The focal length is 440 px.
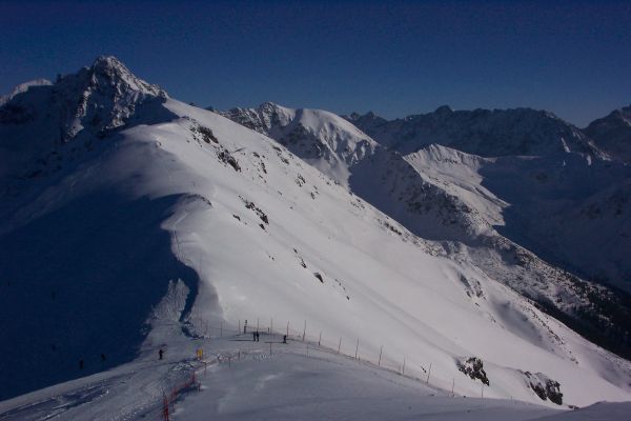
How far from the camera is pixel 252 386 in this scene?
17.0 metres

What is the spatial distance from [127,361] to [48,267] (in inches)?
765

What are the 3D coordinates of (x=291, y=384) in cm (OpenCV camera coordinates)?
(-93, 684, 1738)

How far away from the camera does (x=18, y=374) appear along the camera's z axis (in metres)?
23.1

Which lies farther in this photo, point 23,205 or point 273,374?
point 23,205

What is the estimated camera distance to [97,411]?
610 inches

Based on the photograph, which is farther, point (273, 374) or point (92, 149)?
point (92, 149)

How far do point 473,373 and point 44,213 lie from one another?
5064cm

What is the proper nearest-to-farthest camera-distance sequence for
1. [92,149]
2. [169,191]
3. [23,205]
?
[169,191], [23,205], [92,149]

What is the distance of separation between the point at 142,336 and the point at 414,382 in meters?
15.2

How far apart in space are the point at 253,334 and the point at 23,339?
47.1 ft

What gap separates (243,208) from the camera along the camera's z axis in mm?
53062

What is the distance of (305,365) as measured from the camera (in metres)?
20.2

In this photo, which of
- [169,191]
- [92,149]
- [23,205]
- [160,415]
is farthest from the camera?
[92,149]

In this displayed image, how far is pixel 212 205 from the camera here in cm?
4253

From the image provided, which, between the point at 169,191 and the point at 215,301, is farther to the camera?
the point at 169,191

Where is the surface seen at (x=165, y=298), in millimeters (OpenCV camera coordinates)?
(-8878, 5202, 26203)

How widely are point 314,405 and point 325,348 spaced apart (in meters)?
11.3

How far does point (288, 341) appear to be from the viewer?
2458 cm

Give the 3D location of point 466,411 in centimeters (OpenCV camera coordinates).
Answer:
(505, 671, 1481)

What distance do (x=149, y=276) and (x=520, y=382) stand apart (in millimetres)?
47083

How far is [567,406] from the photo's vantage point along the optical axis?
199ft

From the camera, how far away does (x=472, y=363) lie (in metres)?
47.2
